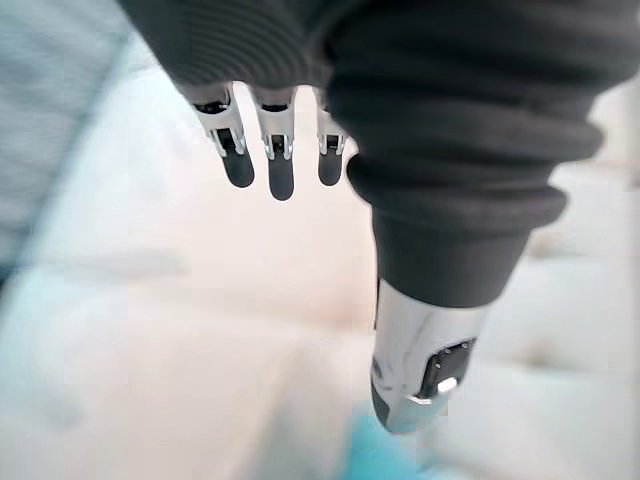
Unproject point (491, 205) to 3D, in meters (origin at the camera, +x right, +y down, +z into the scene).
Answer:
(0.026, -0.007, 0.049)

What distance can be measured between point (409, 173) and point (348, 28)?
24 millimetres

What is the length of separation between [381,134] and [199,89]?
0.069 meters

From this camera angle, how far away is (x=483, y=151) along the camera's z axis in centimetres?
4.5

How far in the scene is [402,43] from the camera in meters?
0.043

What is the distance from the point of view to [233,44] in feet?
0.205

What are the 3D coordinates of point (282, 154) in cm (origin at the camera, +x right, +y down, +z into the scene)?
(-2.4, -4.8, 15.7)

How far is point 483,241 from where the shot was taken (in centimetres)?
5.2

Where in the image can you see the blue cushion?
[375,455]

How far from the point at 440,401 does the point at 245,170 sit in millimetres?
129

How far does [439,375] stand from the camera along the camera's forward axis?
0.073 m

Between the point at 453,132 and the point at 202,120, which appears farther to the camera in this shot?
the point at 202,120

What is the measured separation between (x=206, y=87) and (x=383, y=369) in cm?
9.2

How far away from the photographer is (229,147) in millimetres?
138

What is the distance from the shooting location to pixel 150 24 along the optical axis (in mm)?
60

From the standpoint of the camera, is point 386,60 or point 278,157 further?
point 278,157

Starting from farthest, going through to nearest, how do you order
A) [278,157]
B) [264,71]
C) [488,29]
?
[278,157] → [264,71] → [488,29]

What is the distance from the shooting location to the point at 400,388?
78mm
